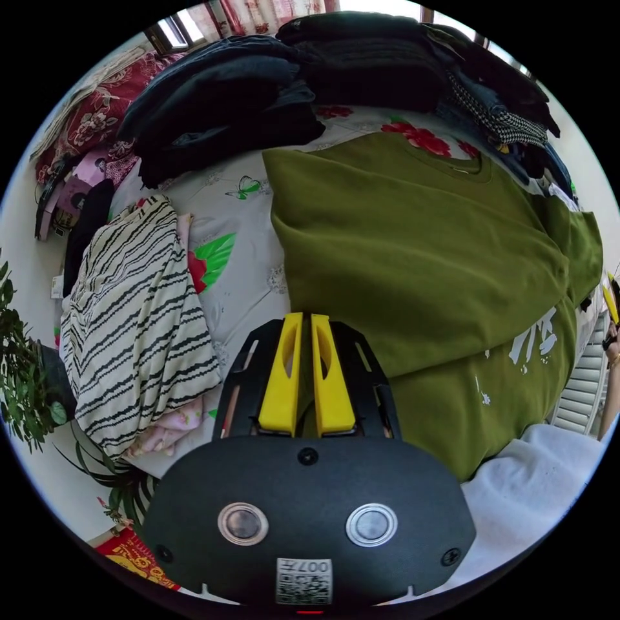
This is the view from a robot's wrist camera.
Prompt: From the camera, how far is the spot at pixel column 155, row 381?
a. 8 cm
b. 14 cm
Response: b

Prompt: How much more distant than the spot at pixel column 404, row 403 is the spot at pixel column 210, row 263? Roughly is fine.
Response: 4 cm

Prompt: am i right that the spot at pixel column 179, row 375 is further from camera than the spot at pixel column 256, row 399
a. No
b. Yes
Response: b

